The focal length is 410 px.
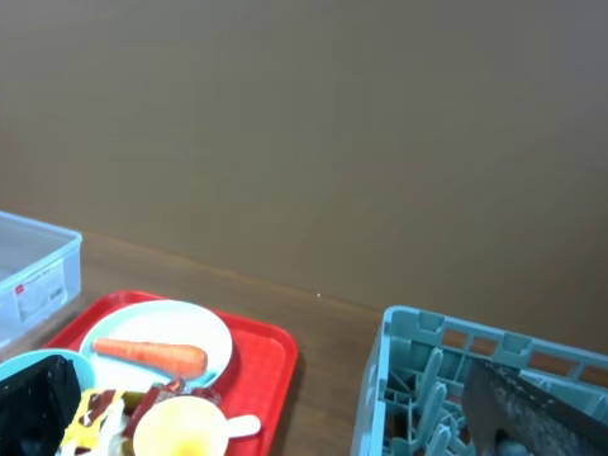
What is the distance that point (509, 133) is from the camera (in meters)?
0.53

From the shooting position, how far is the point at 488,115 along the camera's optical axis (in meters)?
0.53

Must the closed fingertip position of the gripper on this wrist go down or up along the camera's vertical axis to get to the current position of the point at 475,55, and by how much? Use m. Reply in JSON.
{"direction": "up", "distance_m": 0.242}

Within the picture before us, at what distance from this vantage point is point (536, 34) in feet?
1.60

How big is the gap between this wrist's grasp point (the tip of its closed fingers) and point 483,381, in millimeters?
47

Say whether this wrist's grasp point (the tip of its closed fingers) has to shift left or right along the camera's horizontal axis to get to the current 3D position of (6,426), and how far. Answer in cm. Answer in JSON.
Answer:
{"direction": "left", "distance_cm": 4.3}

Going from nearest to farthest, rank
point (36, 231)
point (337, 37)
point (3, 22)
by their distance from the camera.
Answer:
point (337, 37), point (36, 231), point (3, 22)

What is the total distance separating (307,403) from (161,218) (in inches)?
16.44

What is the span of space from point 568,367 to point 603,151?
25.7cm

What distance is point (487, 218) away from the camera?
57.9cm

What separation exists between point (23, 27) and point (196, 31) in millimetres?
331

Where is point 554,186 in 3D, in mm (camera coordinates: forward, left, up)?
(543, -313, 52)

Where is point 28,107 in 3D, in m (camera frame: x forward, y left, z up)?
(0.706, 0.506, 0.223)

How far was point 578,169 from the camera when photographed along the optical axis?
0.53 metres

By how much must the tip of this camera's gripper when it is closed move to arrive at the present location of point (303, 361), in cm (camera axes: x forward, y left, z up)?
(45.1, -0.7, -14.2)

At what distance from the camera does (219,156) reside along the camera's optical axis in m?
0.65

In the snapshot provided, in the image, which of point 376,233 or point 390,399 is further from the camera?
point 376,233

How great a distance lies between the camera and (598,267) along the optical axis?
22.34 inches

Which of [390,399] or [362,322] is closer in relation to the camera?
[390,399]

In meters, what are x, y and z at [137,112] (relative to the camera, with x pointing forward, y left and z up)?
(0.653, 0.275, 0.191)

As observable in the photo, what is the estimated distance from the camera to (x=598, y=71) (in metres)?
0.49

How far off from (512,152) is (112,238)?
0.68m

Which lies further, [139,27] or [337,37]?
[139,27]

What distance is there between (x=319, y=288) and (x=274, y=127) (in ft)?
0.89

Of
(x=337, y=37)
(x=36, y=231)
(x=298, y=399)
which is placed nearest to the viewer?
(x=298, y=399)

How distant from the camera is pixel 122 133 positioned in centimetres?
67.6

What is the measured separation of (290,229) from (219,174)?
14.6 centimetres
